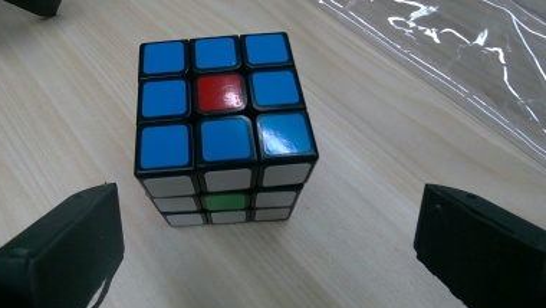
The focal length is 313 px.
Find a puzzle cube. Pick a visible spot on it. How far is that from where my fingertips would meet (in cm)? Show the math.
Where the fingertips would meet: at (265, 196), depth ~ 11.2 cm
Puzzle cube: at (220, 130), depth ~ 9.8 cm
Ahead = object depth - fingertip depth = 9.8 - 11.2 = -1.4 cm
Right of the fingertips ~ -1.5 cm
Down from the fingertips ~ -2.2 cm
Distance = sqrt(ahead**2 + right**2 + down**2) = sqrt((-1.4)**2 + (-1.5)**2 + (-2.2)**2) = 3.0 cm
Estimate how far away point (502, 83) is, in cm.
18.0
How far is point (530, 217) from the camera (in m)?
0.14
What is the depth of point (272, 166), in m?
0.10
